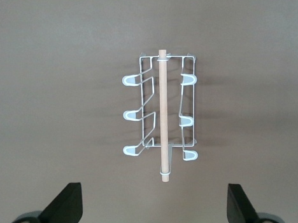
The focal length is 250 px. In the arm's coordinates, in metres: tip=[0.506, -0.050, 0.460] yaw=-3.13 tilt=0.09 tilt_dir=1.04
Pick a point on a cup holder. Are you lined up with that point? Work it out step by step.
Cup holder: at (161, 109)
Where the gripper would land: (174, 99)
Error right in the image ~ -0.018 m
Error up in the image ~ 0.008 m (measured parallel to the ground, though from here the point appears below the landing spot)
Image right, in the arm's axes = (cos(yaw), sin(yaw)) = (cos(-3.13), sin(-3.13)) = (-1.000, -0.012)
Image up, in the arm's axes = (-sin(yaw), cos(yaw)) = (0.012, -1.000)
Move = error right * image right + error up * image up = -0.018 * (-1.000, -0.012) + 0.008 * (0.012, -1.000) = (0.018, -0.008) m
New position = tip + move = (0.506, -0.050) + (0.018, -0.008) = (0.524, -0.058) m
Distance to move = sqrt(0.018**2 + (-0.008)**2) = 0.01970 m
Lined up (within 0.02 m)? 0.01970 < 0.02, so yes
